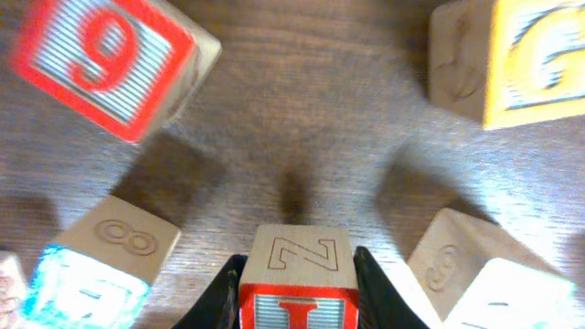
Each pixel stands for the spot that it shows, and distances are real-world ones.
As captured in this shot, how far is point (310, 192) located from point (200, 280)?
60 mm

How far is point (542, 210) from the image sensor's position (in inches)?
4.54

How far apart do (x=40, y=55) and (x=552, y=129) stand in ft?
0.51

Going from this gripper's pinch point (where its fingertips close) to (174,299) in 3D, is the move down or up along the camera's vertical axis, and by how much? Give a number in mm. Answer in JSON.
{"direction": "down", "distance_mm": 23}

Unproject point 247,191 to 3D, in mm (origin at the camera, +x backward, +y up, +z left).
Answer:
(-109, -10, 17)

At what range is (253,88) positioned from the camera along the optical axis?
98 mm

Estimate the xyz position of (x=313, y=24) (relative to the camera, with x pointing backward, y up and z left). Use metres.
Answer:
(-0.093, 0.044, -0.007)

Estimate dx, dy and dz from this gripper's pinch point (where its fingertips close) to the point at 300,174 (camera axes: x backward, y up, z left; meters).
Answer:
(-0.012, 0.030, -0.004)

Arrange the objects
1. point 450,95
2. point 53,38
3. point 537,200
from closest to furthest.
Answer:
point 53,38 → point 450,95 → point 537,200

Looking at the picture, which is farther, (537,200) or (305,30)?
(537,200)

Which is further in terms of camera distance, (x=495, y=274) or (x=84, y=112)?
(x=495, y=274)

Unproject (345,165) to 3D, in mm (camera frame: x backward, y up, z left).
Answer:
(-106, 0, -19)

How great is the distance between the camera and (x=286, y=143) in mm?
103

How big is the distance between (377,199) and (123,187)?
3.68 inches

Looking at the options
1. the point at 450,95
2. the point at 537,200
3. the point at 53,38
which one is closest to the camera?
the point at 53,38

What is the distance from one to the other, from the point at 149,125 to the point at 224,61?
0.116 feet

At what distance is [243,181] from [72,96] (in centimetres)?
5.6

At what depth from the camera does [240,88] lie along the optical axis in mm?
98

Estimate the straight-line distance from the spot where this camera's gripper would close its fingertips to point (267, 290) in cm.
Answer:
2.5

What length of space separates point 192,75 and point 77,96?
2.7cm

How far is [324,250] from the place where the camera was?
0.08 meters

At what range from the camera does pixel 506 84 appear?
2.70 inches

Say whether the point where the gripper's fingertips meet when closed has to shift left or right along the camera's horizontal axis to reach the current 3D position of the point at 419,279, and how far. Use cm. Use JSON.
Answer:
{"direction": "right", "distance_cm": 4.9}

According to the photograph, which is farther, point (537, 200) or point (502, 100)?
point (537, 200)

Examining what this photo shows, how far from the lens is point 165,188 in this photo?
10.8 cm

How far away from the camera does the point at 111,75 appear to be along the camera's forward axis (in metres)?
0.07

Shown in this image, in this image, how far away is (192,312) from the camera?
6.1cm
